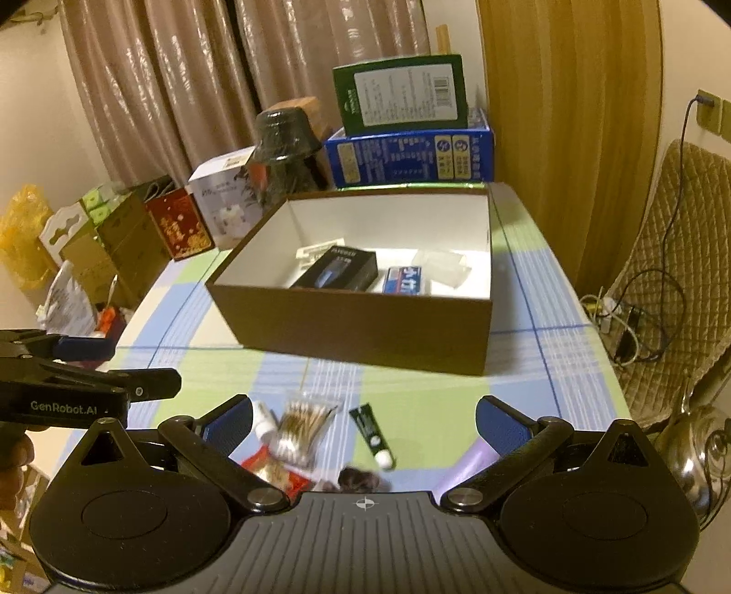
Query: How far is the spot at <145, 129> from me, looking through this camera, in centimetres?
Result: 130.0 centimetres
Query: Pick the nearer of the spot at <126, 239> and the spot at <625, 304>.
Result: the spot at <625, 304>
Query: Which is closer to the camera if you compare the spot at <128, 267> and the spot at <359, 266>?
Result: the spot at <359, 266>
